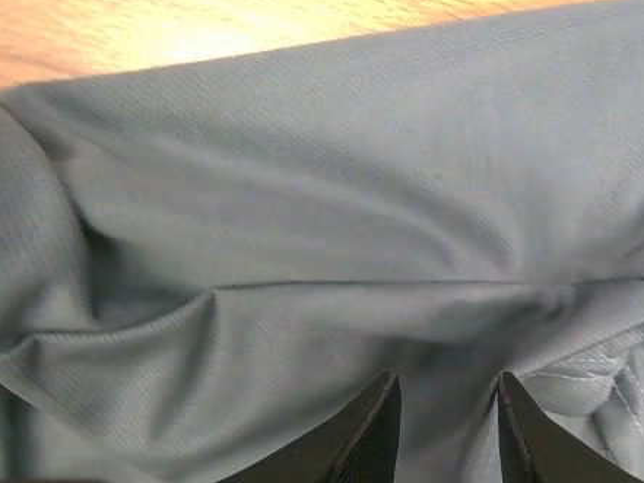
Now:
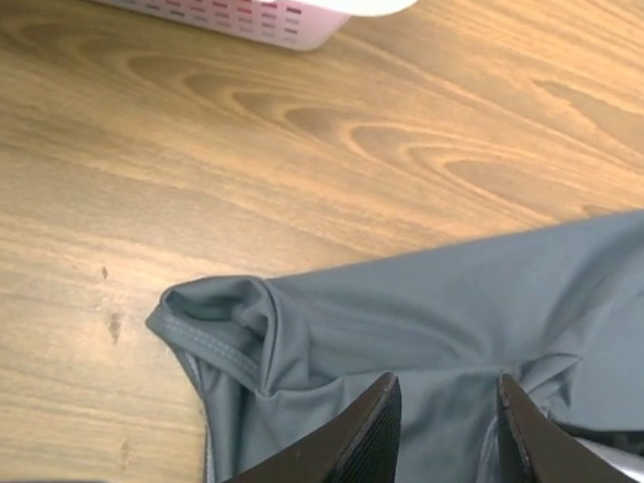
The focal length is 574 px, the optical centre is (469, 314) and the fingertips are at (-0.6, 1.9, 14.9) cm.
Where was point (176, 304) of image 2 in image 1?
out of view
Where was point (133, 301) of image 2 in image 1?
out of view
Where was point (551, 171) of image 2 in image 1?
out of view
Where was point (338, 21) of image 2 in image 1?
out of view
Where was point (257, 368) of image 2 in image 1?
out of view
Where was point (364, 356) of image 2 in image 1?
[254, 255]
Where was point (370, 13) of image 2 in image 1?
out of view
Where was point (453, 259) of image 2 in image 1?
[454, 55]
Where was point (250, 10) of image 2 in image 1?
out of view
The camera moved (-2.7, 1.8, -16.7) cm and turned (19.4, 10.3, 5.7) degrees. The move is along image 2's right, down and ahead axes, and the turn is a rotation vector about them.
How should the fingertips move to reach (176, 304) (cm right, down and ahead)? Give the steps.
Same point in image 1: out of view, so can't triangulate
Depth ≈ 25.5 cm
Right of the camera = (x − centre x) × depth / focal length = (176 − 469) × 25.5 / 574 = -13.0 cm
Down from the camera = (y − centre y) × depth / focal length = (304 − 314) × 25.5 / 574 = -0.4 cm
From the fingertips = (right, down, depth) − fingertips = (-13.0, -0.4, 25.5) − (-0.6, 1.9, 14.9) = (-12.4, -2.3, 10.6) cm
Would the fingertips close on that exact spot? no
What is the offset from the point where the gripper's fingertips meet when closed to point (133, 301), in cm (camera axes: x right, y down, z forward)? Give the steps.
Same point in image 1: out of view, so can't triangulate
Depth ≈ 27.1 cm
Right of the camera ≈ -16.1 cm
Down from the camera ≈ -0.6 cm
From the fingertips = (right, down, depth) − fingertips = (-16.1, -0.6, 27.1) − (-0.6, 1.9, 14.9) = (-15.5, -2.5, 12.2) cm
Would the fingertips close on that exact spot? no
